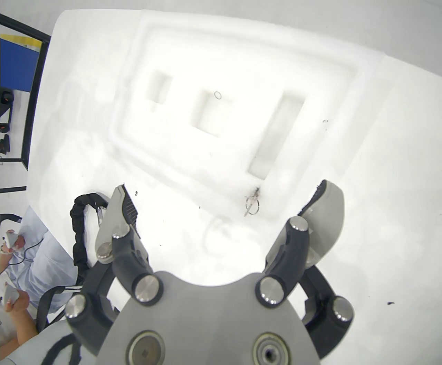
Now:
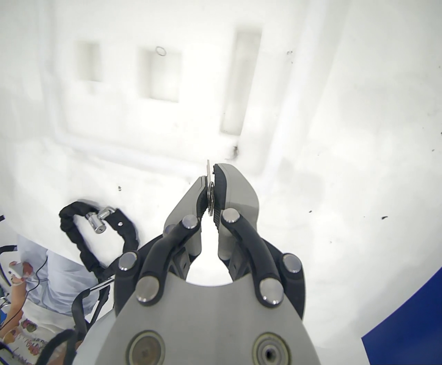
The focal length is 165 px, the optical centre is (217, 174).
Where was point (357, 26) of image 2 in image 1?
[391, 113]
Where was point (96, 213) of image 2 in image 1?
[106, 209]
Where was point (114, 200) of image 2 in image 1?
hidden
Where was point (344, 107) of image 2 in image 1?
[369, 181]
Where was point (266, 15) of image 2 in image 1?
[311, 88]
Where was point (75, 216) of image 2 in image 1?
[87, 206]
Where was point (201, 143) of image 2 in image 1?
[226, 176]
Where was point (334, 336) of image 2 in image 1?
out of view
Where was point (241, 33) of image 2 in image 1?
[287, 98]
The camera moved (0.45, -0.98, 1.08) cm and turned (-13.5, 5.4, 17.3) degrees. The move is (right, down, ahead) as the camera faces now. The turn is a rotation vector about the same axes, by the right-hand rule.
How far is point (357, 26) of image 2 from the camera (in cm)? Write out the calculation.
In image 1: (391, 113)
Lens distortion: too large to triangulate
Estimated depth ≈ 14.0 cm
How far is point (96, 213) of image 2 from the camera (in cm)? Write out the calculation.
In image 1: (106, 209)
Lens distortion: small
With the camera's turn undone = (106, 209) rotated by (13.5, -5.4, -17.3) degrees = (98, 205)
Parallax in y = 205 - 213 = -8 px, too small to triangulate
Estimated depth ≈ 30.6 cm
